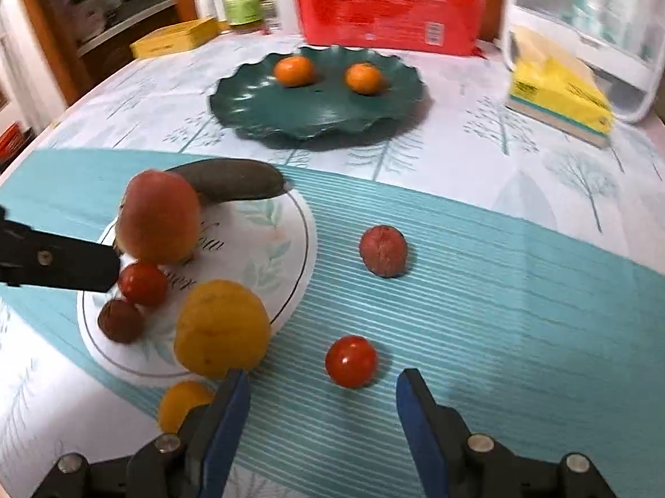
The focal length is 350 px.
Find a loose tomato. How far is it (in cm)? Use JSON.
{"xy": [350, 361], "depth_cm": 17.4}
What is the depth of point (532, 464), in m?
0.069
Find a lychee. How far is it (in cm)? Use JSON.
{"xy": [383, 250], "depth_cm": 20.8}
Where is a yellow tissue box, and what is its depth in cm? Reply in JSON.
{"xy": [556, 101], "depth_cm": 29.2}
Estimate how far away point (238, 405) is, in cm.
10.4
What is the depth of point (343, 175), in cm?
28.5
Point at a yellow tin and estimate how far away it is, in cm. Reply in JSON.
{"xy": [174, 37], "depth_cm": 54.3}
